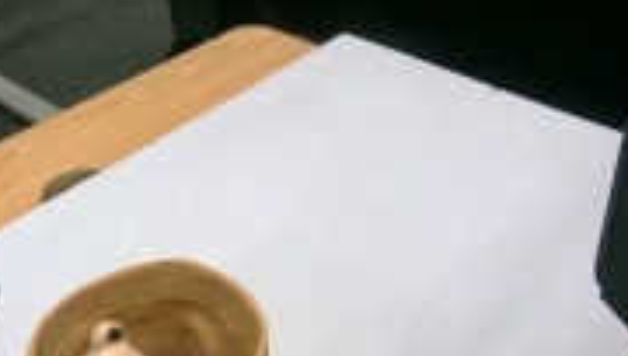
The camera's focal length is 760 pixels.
* **depth order the surface at column 375, row 78 vs the surface at column 626, row 5 - farther:** the surface at column 626, row 5
* **sensor-to-surface at column 137, row 19 distance:** 211.8 cm
* **the surface at column 472, row 99 vs the surface at column 158, row 298 farther:** the surface at column 472, row 99
* **viewer distance to the surface at column 490, row 287:** 37.3 cm
* **the surface at column 19, row 148 camera distance:** 48.1 cm
* **direct distance the surface at column 19, row 148–the surface at column 626, row 5:** 64.4 cm
